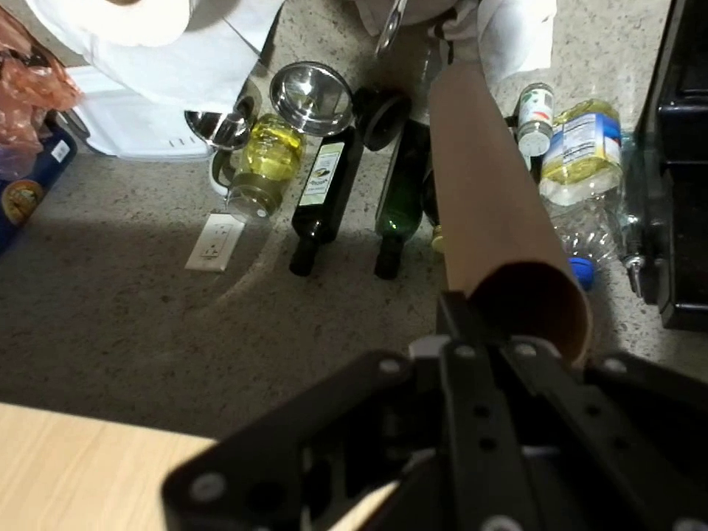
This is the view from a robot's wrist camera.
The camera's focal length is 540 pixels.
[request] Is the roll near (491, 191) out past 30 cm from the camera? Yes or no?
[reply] No
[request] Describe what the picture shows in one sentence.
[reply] A black robotic gripper is by a brown cardboard tube, with bottles, a metal bowl, paper towels and other kitchen items on a speckled gray countertop.
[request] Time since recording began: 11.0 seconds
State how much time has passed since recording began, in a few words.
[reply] 11.0 seconds
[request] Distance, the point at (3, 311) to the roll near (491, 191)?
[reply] About 90.5 cm.
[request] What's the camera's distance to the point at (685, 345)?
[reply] Looks like 61.5 cm.
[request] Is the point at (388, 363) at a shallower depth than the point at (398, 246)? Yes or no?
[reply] Yes
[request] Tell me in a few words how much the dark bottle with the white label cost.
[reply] Can't tell from the photo
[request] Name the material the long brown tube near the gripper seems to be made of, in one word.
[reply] Cardboard
